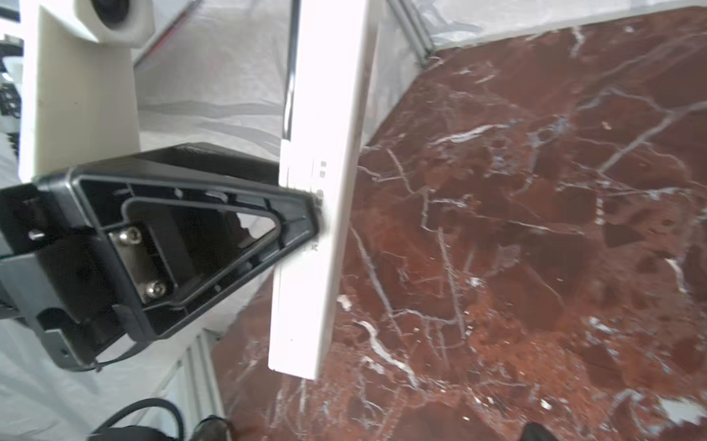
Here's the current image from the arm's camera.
Compute the norm of the vector from the spot at <55, 171> to the spot at <326, 257>. (Unit: millimetres) Just the number.
98

I want to know how far the spot at <108, 322> is from the spot at <306, 100>. (Unit: millimetres) Just the number.
110

What distance is there between the spot at <289, 194> and the spot at <47, 269>? (Unit: millimetres) Just the number.
82

